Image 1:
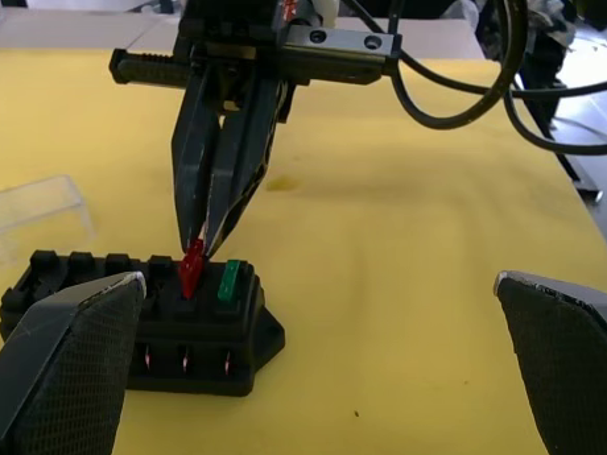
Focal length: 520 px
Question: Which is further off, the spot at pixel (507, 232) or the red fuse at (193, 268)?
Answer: the spot at pixel (507, 232)

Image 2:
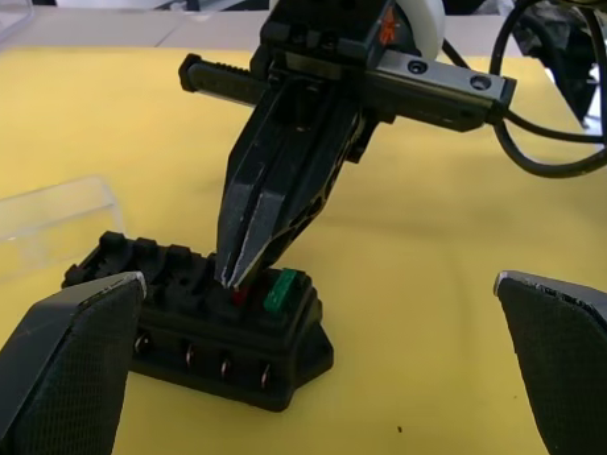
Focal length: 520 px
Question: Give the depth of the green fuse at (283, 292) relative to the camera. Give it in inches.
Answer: about 6.7 inches

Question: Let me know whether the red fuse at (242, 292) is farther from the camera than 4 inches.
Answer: yes

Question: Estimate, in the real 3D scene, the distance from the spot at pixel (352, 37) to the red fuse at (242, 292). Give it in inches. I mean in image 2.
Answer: about 3.4 inches

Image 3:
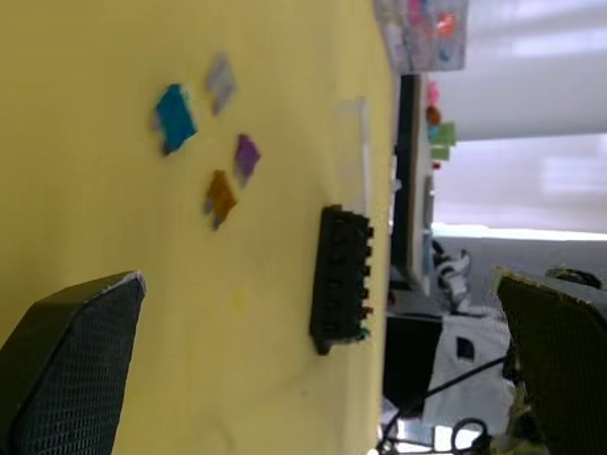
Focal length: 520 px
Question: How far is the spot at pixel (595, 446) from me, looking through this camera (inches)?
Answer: about 2.9 inches

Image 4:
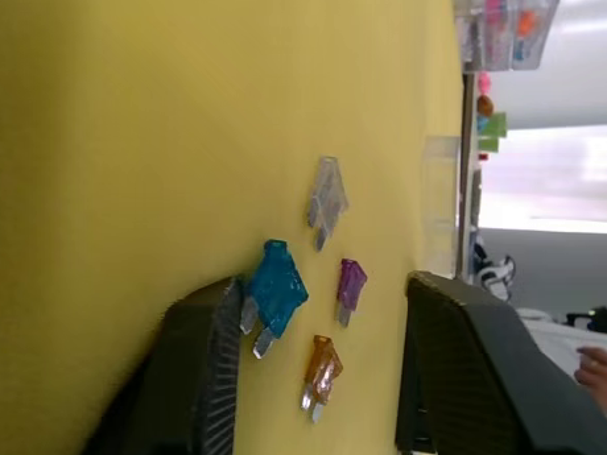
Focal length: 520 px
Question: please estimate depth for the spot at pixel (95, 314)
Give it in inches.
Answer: about 2.5 inches

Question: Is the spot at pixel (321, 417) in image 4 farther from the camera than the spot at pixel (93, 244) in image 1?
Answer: no

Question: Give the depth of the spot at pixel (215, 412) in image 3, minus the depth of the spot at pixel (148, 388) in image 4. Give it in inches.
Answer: 5.3 inches

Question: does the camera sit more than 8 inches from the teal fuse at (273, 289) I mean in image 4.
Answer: no

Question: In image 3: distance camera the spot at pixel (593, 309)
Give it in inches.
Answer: about 2.9 inches

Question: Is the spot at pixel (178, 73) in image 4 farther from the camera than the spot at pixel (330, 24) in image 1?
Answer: no

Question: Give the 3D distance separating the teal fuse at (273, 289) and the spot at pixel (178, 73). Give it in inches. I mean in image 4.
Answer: about 1.8 inches

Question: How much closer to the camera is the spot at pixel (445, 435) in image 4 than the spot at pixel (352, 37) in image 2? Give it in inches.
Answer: 3.3 inches

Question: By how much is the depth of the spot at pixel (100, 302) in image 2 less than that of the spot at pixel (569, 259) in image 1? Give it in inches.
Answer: 6.6 inches

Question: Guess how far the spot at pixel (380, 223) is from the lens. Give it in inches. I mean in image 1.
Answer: about 10.4 inches

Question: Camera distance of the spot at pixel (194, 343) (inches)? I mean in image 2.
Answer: about 6.5 inches

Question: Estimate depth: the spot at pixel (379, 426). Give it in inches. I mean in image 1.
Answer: about 6.6 inches

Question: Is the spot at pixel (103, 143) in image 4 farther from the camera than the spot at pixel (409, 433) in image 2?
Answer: no

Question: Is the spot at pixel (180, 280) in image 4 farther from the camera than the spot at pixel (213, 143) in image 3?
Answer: no

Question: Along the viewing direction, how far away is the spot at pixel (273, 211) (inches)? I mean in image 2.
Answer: about 6.0 inches

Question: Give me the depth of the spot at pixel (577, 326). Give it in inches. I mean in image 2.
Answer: about 3.1 inches

